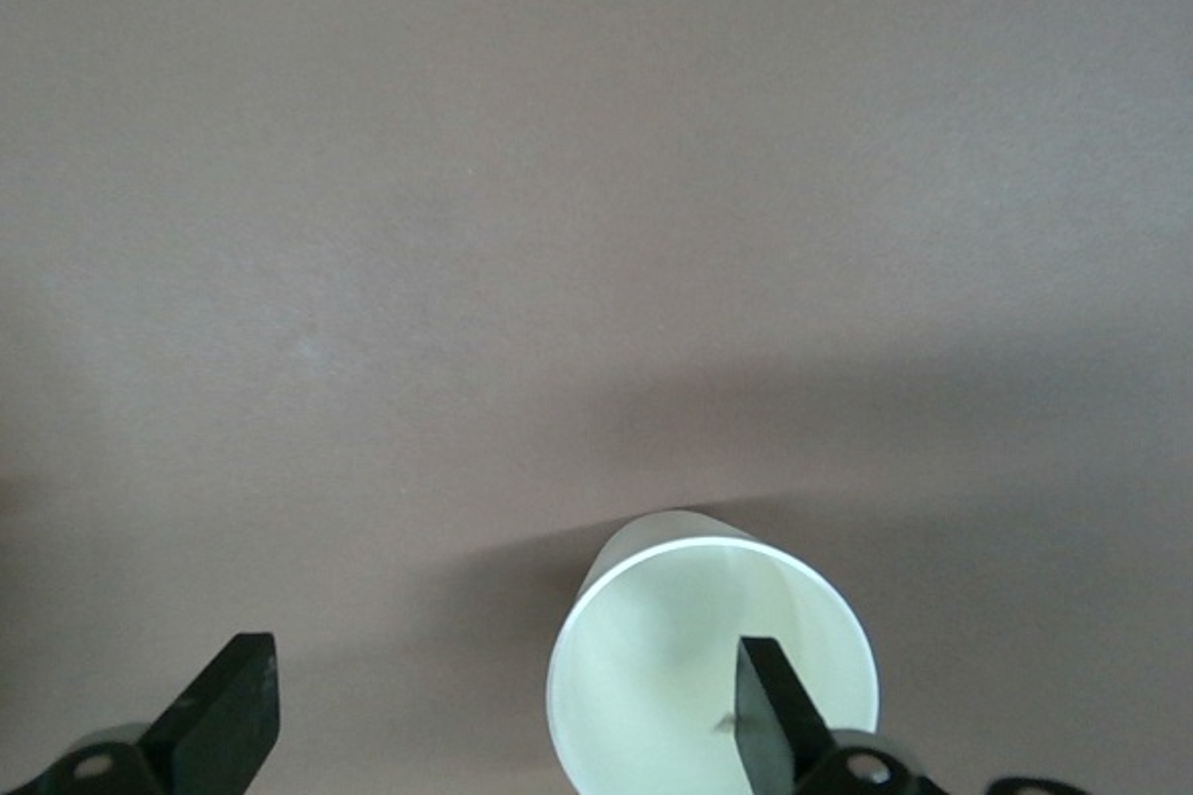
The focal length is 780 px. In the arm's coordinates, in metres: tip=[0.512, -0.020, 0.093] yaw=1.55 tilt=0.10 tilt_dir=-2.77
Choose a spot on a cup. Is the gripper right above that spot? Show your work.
Cup: pixel (680, 582)
Where the gripper would land: (536, 568)
Offset right in the image ~ 0.048 m
Offset up in the image ~ -0.004 m
Image right, in the arm's axes = (cos(yaw), sin(yaw)) = (cos(1.55), sin(1.55)) = (0.021, 1.000)
Image up, in the arm's axes = (-sin(yaw), cos(yaw)) = (-1.000, 0.021)
Move = offset right * image right + offset up * image up = 0.048 * (0.021, 1.000) + (-0.004) * (-1.000, 0.021) = (0.005, 0.048) m
New position = tip + move = (0.512, -0.020) + (0.005, 0.048) = (0.517, 0.028) m
Distance to move = sqrt(0.005**2 + 0.048**2) = 0.048 m
Lined up (within 0.02 m)? 0.048 >= 0.02, so no
